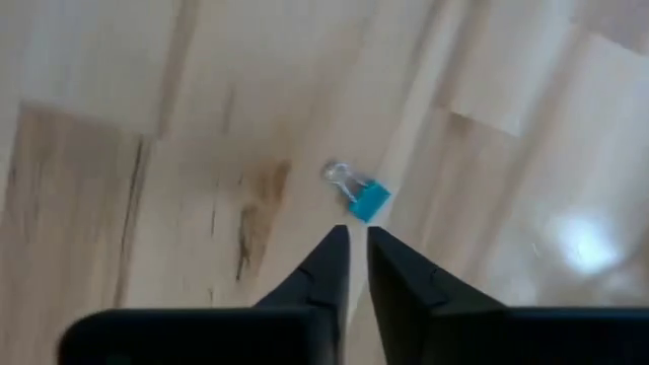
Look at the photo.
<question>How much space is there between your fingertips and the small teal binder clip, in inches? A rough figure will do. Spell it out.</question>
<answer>One inch</answer>
